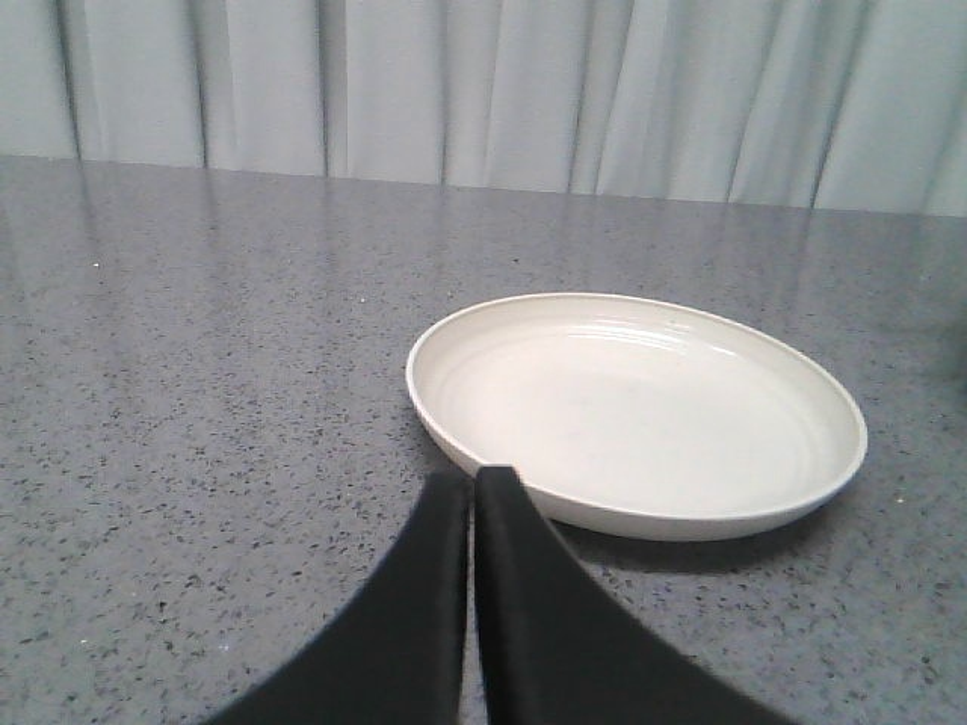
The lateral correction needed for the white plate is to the right.
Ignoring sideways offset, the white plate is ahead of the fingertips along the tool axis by 20 centimetres.
